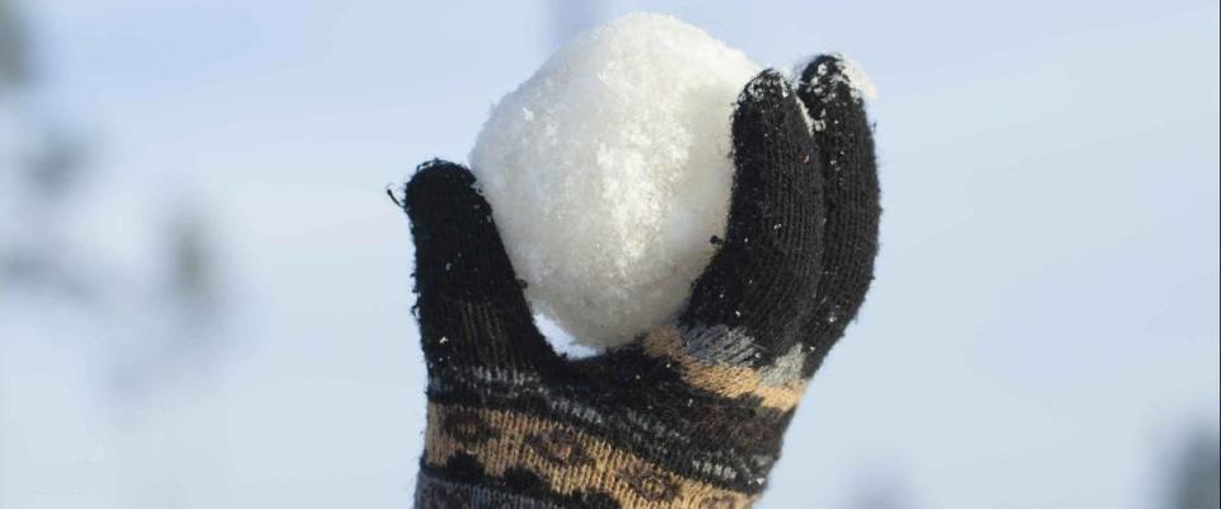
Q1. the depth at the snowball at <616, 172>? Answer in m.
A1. roughly 0.552 metres

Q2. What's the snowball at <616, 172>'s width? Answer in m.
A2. roughly 0.082 metres

